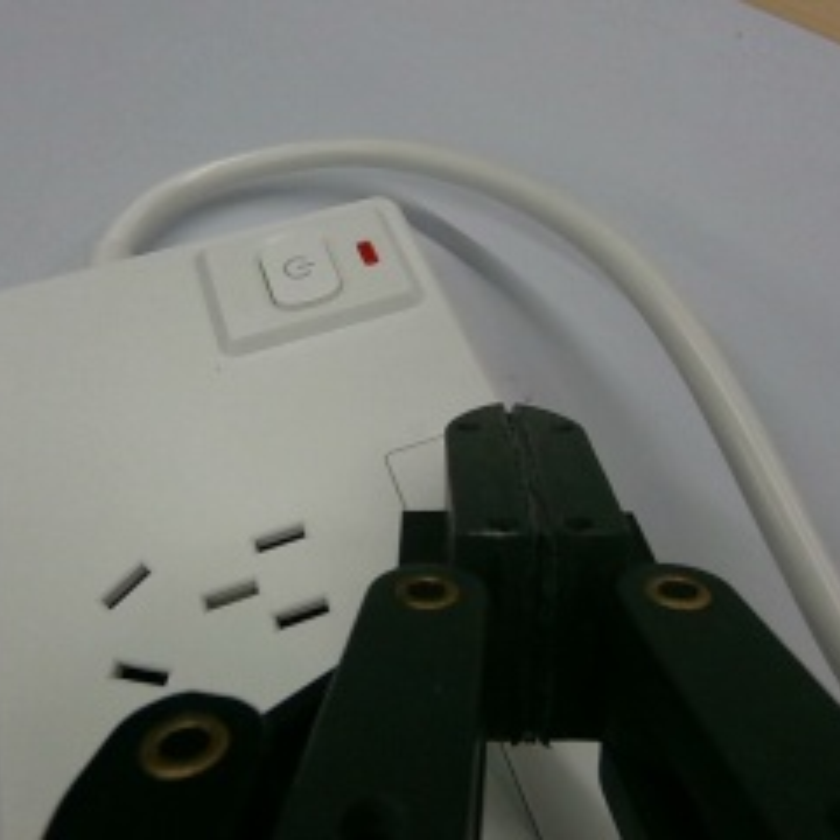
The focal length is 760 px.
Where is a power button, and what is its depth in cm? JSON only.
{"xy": [302, 278], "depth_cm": 14.2}
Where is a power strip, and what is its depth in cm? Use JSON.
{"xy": [229, 379], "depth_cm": 13.2}
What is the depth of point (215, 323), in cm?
13.8
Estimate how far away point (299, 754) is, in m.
0.06
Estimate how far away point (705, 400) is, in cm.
11.9
